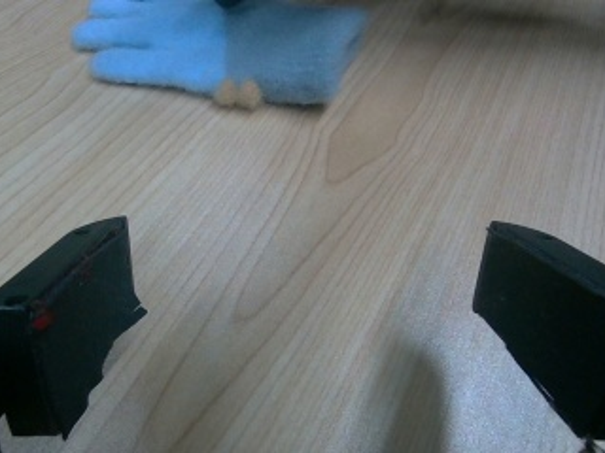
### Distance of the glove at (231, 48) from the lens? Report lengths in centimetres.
Estimated at 16.8 cm.

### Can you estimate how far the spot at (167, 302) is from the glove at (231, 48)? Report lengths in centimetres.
11.0 cm

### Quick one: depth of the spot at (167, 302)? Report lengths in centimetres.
The depth is 11.5 cm.

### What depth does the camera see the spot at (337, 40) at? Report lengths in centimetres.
Depth: 16.9 cm.

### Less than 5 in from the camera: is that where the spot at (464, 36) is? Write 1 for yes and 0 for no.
0

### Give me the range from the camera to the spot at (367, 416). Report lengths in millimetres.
Depth: 103 mm.

